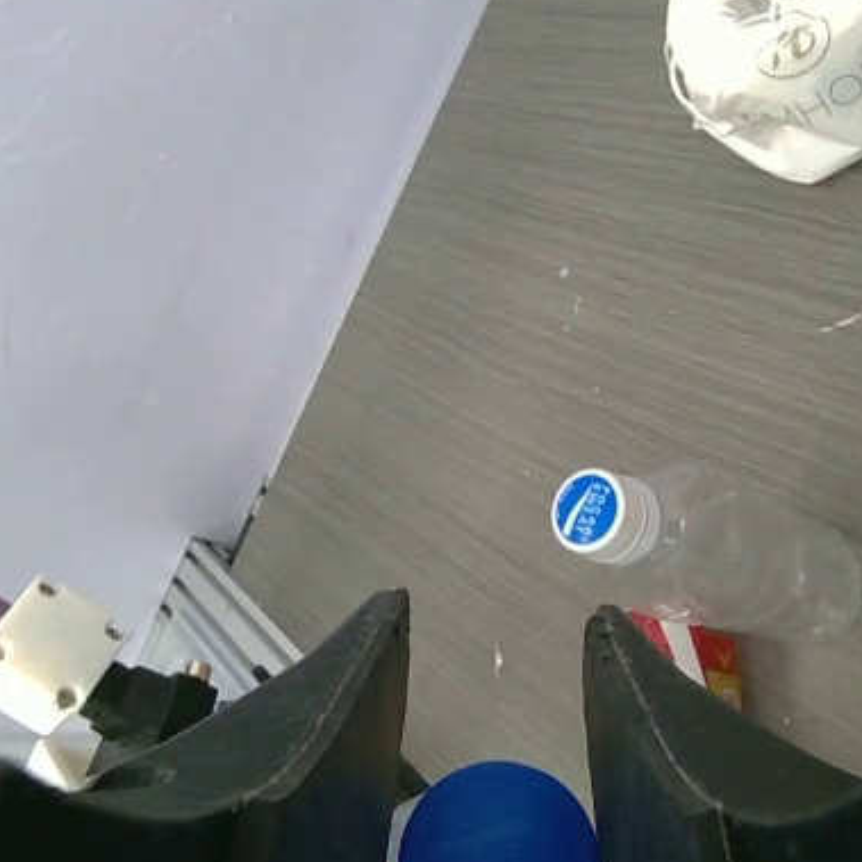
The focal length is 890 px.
- In the photo, does the white cap @ (603, 512) need to be moved right or left to come in line with the stationary gripper?
- Left.
- With respect to the camera, is the white cap @ (603, 512) moved farther or closer when it's brought to the blue cap @ (496, 854)?
- Closer.
- Image question: is the white cap @ (603, 512) up or down from the blue cap @ (496, 854)?
- Up.
